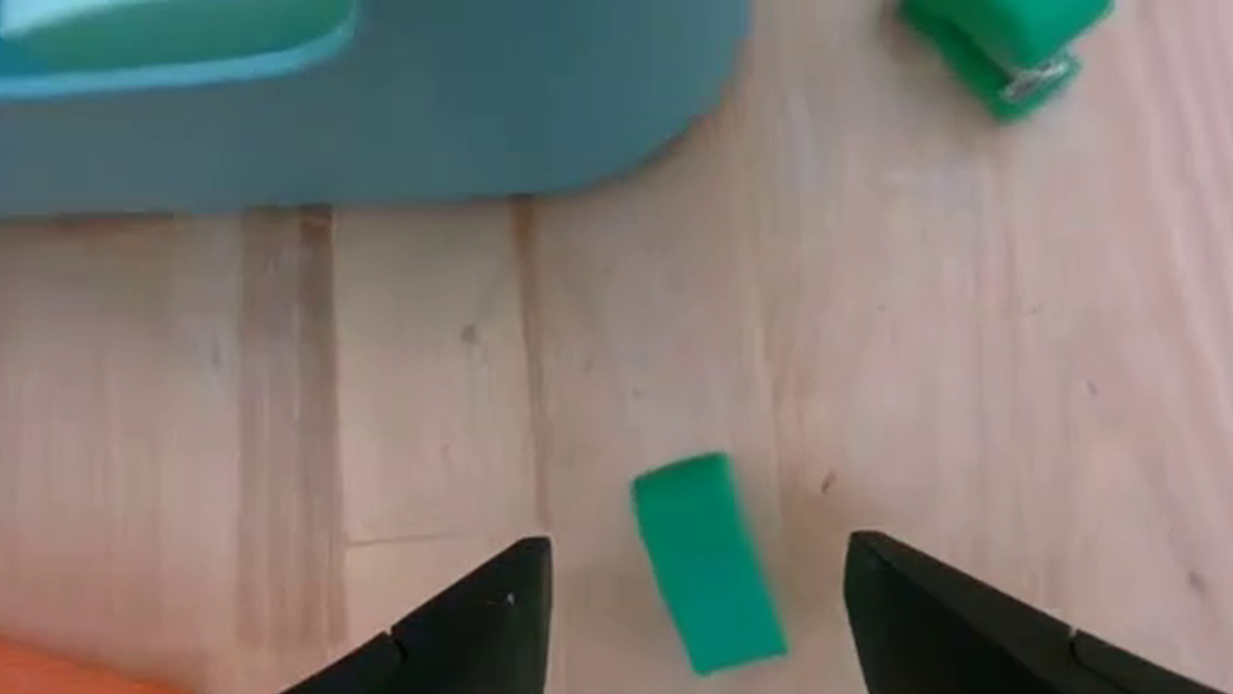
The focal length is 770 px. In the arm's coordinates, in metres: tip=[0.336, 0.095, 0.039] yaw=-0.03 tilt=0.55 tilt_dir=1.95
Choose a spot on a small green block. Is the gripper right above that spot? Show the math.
Small green block: pixel (709, 566)
Spot straight below the gripper: (716, 559)
Error right in the image ≈ -0.001 m
Error up in the image ≈ -0.001 m
Image right, in the arm's axes = (cos(yaw), sin(yaw)) = (cos(-0.03), sin(-0.03)) = (1.000, -0.030)
Image up, in the arm's axes = (-sin(yaw), cos(yaw)) = (0.030, 1.000)
Move = error right × image right + error up × image up = -0.001 × (1.000, -0.030) + (-0.001) × (0.030, 1.000) = (-0.001, -0.001) m
Target = tip + move = (0.336, 0.095) + (-0.001, -0.001) = (0.335, 0.094) m
Distance to move = √((-0.001)² + (-0.001)²) = 0.001 m
Lined up (within 0.02 m)? 0.001 < 0.02, so yes
